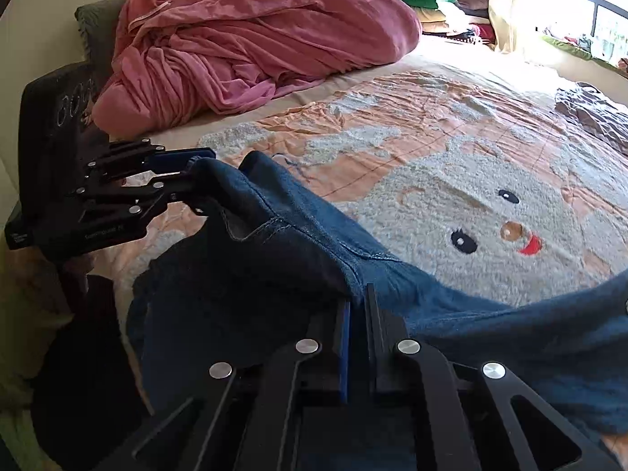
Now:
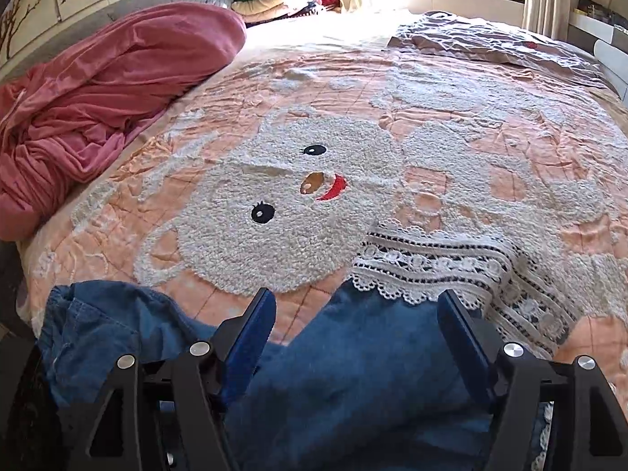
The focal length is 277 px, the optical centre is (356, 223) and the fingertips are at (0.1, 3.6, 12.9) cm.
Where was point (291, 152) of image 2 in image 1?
[486, 188]
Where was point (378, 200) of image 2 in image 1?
[566, 273]
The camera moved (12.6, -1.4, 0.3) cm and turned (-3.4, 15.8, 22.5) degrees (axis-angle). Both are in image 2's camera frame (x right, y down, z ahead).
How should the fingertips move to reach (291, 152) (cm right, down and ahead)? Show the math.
Match in image 1: (486, 188)
Lens distortion: too large to triangulate
Depth by eye ~ 34.4 cm
Right of the camera ~ -8.5 cm
Down from the camera ~ -9.1 cm
Offset = (right, down, depth) - fingertips = (-8.5, -9.1, 34.4) - (0.1, 3.6, 12.9) = (-8.6, -12.7, 21.5) cm
If I closed now, would that point be between the fingertips? no
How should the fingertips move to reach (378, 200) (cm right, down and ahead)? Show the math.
Match in image 1: (566, 273)
Lens distortion: too large to triangulate
Depth by eye ~ 26.7 cm
Right of the camera = (x - centre x) * depth / focal length = (378 - 356) * 26.7 / 277 = 2.1 cm
Down from the camera = (y - centre y) * depth / focal length = (200 - 223) * 26.7 / 277 = -2.2 cm
Offset = (right, down, depth) - fingertips = (2.1, -2.2, 26.7) - (0.1, 3.6, 12.9) = (2.0, -5.8, 13.8) cm
If I closed now, would that point be between the fingertips? no
